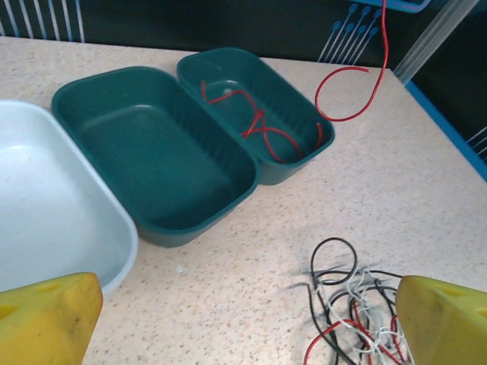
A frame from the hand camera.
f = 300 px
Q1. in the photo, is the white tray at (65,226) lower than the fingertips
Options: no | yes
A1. no

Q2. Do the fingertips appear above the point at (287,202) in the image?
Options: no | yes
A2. no

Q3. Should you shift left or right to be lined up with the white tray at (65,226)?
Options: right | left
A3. left

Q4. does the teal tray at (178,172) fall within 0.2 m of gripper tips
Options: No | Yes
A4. No

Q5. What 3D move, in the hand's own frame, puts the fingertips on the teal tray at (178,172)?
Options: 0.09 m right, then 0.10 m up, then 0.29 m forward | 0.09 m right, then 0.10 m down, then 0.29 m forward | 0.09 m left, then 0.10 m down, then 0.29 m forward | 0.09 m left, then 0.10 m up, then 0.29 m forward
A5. 0.09 m left, then 0.10 m down, then 0.29 m forward

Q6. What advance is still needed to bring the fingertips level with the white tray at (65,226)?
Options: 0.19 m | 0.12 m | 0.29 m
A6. 0.19 m

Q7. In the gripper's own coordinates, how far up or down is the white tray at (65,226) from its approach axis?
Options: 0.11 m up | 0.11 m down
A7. 0.11 m down

